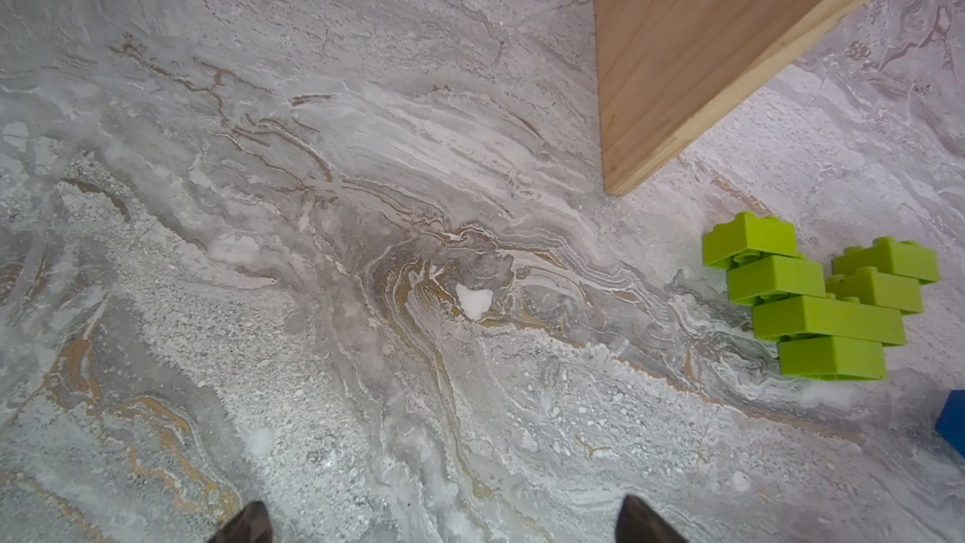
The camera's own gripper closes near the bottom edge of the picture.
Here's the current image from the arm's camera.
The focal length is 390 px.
(1) Identify whether the end effector should move up or down in the wrist image to point at the small square green brick at (739, 241). Tell me briefly.
Solution: Needs to go up.
(2) Along the tool's pointing axis, how far past the tip is the small square green brick at (739, 241)? [mm] Roughly is fine. Tell me briefly.
Solution: Estimated 148 millimeters.
(3) How much lateral travel brings the tool tip in line with the long green brick at (801, 316)? [mm] Roughly is fine. Tell me briefly.
Solution: About 197 millimeters right.
